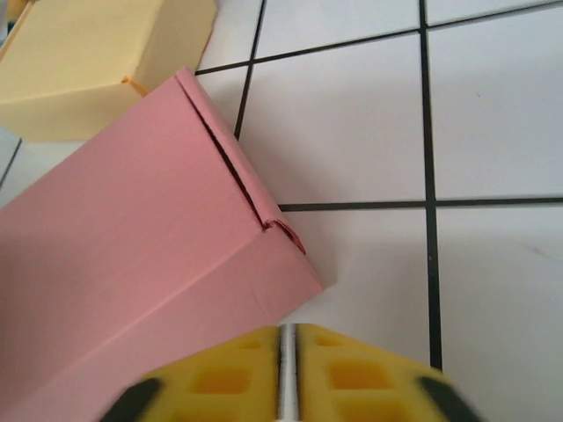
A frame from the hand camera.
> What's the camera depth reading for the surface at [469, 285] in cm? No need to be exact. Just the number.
13
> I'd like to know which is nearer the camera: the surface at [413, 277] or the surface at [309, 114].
surface at [413, 277]
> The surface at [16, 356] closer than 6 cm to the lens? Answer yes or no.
No
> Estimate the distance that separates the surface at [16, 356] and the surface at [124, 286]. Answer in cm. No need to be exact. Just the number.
5
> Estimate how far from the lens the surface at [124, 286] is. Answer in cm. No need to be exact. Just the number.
13
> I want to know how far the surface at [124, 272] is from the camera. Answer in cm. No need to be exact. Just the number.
13
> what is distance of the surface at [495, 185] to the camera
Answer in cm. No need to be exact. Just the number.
14
